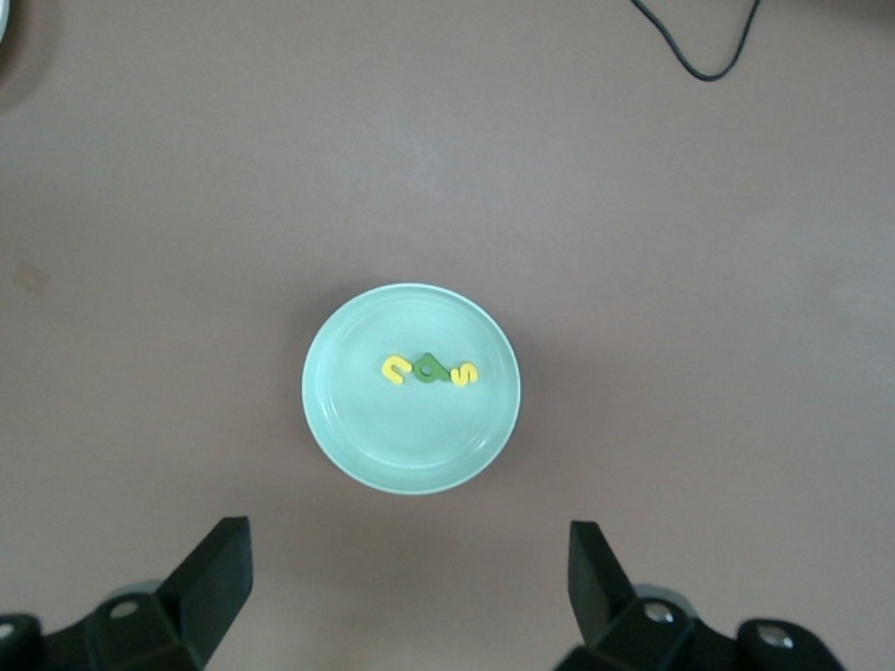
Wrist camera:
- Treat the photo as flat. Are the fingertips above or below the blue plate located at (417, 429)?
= Below
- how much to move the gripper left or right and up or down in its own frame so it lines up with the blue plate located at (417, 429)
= 0.7 inches to the left, then 2.7 inches down
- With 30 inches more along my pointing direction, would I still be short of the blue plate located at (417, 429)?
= No
